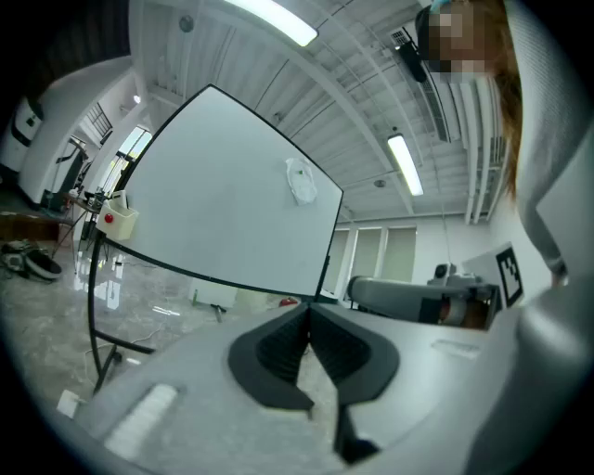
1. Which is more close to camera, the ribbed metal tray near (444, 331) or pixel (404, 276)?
no ribbed metal tray visible
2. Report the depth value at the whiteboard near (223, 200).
0.53 m
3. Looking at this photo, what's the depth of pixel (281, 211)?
0.72 m
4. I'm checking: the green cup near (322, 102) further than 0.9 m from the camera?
not in frame
